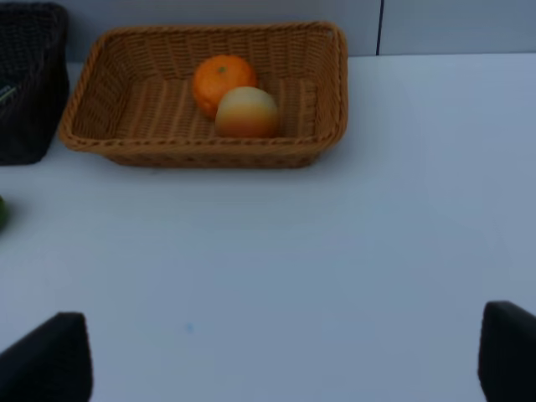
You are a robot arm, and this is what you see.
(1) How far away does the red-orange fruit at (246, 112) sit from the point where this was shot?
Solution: Its depth is about 50.3 cm.
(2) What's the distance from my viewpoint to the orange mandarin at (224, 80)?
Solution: Close to 54.9 cm.
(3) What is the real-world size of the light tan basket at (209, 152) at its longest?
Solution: I make the light tan basket at (209, 152) about 29.7 cm.
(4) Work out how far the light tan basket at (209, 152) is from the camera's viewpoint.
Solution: The camera is 49.8 cm from the light tan basket at (209, 152).
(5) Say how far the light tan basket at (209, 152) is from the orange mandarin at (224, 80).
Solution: Best guess: 9.8 cm.
